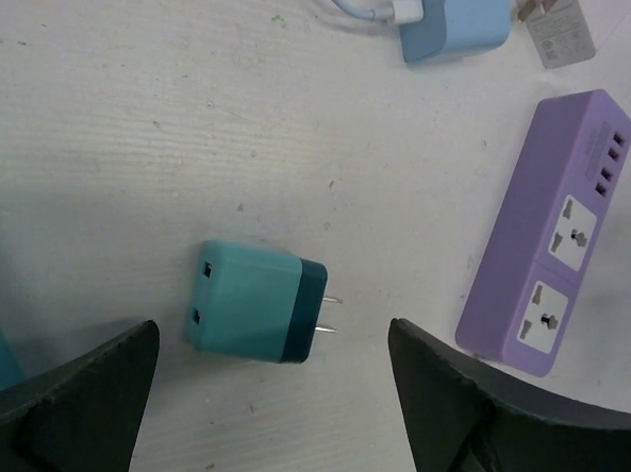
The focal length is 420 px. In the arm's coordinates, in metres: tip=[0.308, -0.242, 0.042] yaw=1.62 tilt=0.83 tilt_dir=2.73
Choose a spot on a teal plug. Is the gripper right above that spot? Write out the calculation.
Teal plug: pixel (253, 303)
Spot straight below the gripper: (270, 324)
Error right in the picture ≈ -0.006 m
Error up in the picture ≈ 0.008 m
Picture right, in the arm's axes = (cos(yaw), sin(yaw)) = (cos(1.62), sin(1.62)) = (-0.049, 0.999)
Picture up, in the arm's axes = (-sin(yaw), cos(yaw)) = (-0.999, -0.049)
Move = error right × picture right + error up × picture up = -0.006 × (-0.049, 0.999) + 0.008 × (-0.999, -0.049) = (-0.008, -0.006) m
Goal = tip + move = (0.308, -0.242) + (-0.008, -0.006) = (0.300, -0.248) m
Length of the move = √((-0.008)² + (-0.006)²) = 0.010 m
Lined up (within 0.02 m)? 0.010 < 0.02, so yes
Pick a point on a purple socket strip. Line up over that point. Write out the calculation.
Purple socket strip: pixel (551, 235)
Spot straight below the gripper: (270, 324)
Error right in the picture ≈ 0.160 m
Error up in the picture ≈ 0.029 m
Picture right, in the arm's axes = (cos(yaw), sin(yaw)) = (cos(1.62), sin(1.62)) = (-0.049, 0.999)
Picture up, in the arm's axes = (-sin(yaw), cos(yaw)) = (-0.999, -0.049)
Move = error right × picture right + error up × picture up = 0.160 × (-0.049, 0.999) + 0.029 × (-0.999, -0.049) = (-0.037, 0.158) m
Goal = tip + move = (0.308, -0.242) + (-0.037, 0.158) = (0.271, -0.084) m
Length of the move = √((-0.037)² + 0.158²) = 0.162 m
Lined up before the move (within 0.02 m)? 0.162 ≥ 0.02, so no
